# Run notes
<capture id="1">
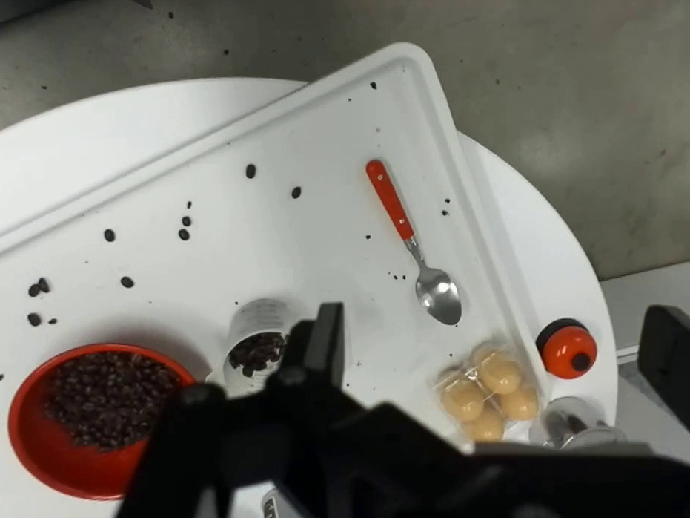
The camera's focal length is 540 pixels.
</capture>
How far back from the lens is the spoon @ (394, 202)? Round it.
It's about 0.54 m away.

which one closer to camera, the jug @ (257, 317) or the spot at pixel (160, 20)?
The jug @ (257, 317) is closer.

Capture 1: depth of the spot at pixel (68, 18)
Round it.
About 1.21 m from the camera.

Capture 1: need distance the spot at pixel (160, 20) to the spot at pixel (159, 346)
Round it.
About 0.95 m apart.

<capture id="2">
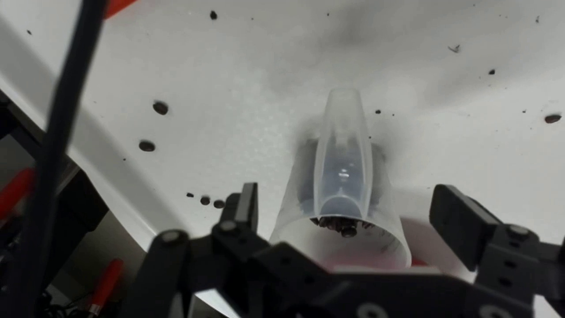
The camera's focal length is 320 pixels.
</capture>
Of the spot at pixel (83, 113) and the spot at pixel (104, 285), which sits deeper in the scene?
It would be the spot at pixel (104, 285).

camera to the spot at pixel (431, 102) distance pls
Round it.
0.22 m, roughly.

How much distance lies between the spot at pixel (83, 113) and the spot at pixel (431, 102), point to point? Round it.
0.26 m

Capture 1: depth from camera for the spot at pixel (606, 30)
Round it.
That's 1.43 m.

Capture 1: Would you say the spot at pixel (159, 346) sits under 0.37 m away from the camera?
no

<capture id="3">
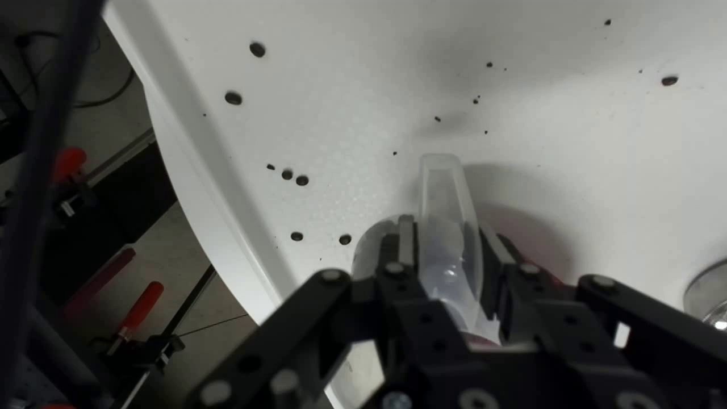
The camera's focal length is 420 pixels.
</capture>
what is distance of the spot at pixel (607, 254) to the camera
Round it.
0.33 m or so.

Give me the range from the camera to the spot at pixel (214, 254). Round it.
Maybe 0.42 m.

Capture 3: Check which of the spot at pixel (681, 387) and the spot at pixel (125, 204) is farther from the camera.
Farther: the spot at pixel (125, 204)

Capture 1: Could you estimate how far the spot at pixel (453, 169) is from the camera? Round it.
0.53 m.

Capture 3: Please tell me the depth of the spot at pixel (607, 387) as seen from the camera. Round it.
Somewhere near 0.08 m.

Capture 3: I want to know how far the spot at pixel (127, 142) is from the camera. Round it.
Somewhere near 1.24 m.

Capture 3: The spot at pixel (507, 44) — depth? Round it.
0.27 m from the camera.

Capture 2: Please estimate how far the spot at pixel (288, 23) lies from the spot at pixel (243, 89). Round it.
My estimate is 0.06 m.

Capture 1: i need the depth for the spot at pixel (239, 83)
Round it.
Estimated at 0.48 m.

